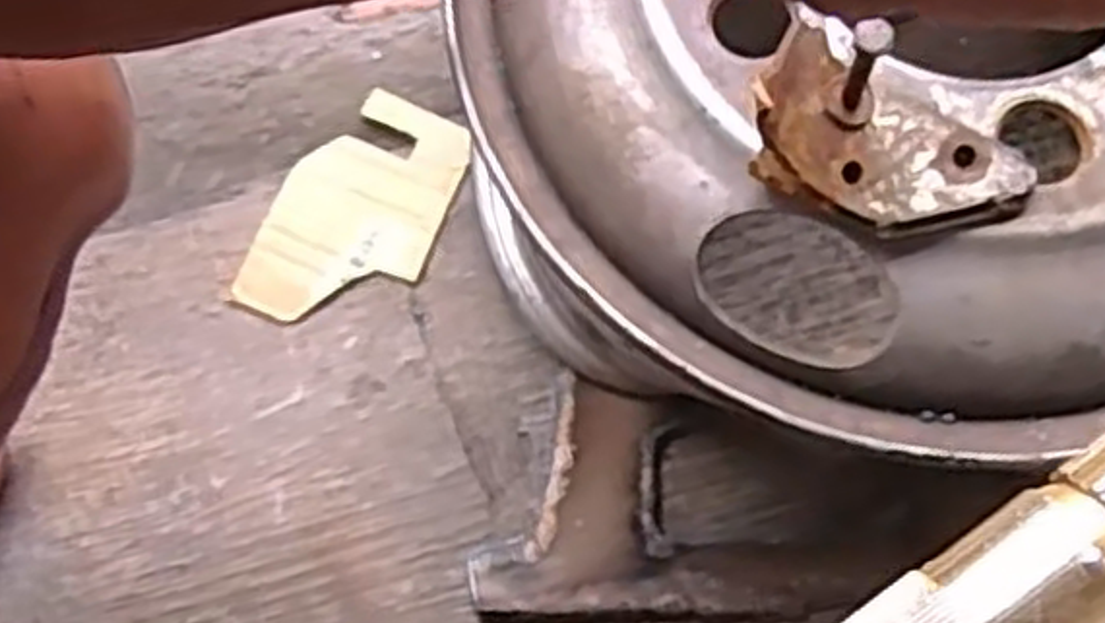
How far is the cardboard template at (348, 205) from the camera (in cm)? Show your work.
Opposite edges: (391, 92), (276, 323)
Real size ≈ 14.6 cm
Apparent size = √((391 - 276)² + (323 - 92)²) = 258 px
Focal length ≈ 1270 px
Depth = focal length × real size / apparent size = 1270 × 14.6 / 258 = 71.9 cm
